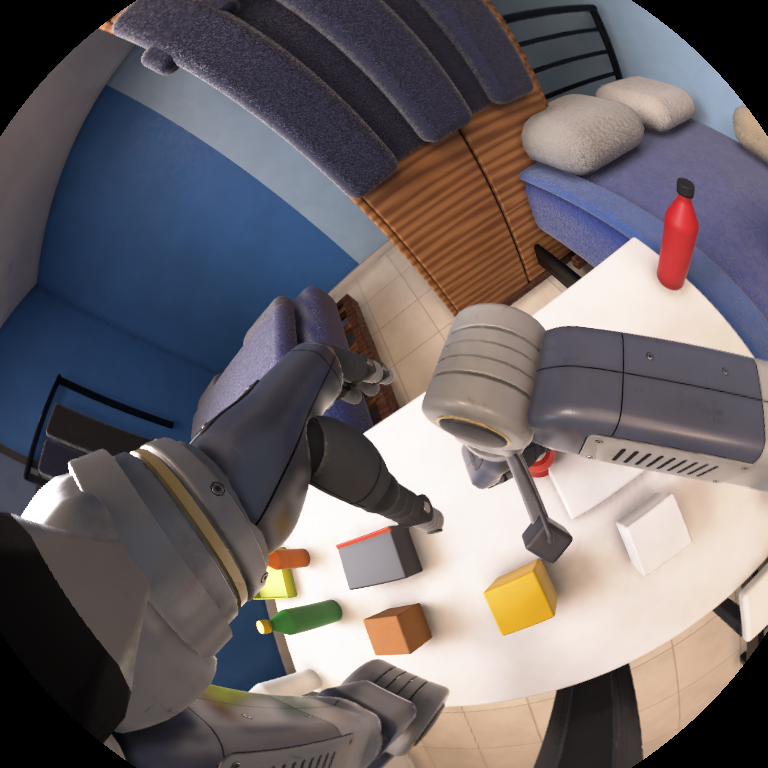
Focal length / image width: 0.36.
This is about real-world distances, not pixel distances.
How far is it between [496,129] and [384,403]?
1213mm

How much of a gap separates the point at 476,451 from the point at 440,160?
34.33 inches

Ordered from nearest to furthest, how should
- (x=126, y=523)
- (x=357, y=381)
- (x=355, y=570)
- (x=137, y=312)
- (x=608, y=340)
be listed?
(x=126, y=523) < (x=608, y=340) < (x=357, y=381) < (x=355, y=570) < (x=137, y=312)

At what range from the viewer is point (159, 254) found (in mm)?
1427

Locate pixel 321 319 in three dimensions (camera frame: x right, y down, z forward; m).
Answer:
(-0.325, -0.335, 1.380)

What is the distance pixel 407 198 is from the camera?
2.399 ft

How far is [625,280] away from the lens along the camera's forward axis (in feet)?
1.165

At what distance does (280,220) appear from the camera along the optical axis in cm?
164.2

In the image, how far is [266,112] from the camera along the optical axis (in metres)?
0.370

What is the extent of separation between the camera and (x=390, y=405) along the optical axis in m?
1.276

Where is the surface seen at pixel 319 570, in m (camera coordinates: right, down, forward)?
(-0.157, 0.454, 0.551)

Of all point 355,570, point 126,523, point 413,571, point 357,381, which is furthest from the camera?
point 355,570

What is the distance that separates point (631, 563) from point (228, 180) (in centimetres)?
237.7

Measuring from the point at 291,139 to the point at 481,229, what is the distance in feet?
2.392

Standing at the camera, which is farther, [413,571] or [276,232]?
[276,232]

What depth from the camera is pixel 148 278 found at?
1.514 m

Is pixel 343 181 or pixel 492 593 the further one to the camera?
pixel 343 181

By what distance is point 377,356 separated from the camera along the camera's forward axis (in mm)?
1536

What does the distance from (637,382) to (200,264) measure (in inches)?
93.15

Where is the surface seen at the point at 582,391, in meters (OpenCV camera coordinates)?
(0.084, 0.003, 0.096)

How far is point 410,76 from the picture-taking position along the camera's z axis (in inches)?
14.35

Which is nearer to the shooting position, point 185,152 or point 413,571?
point 413,571

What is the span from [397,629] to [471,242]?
3.790 feet
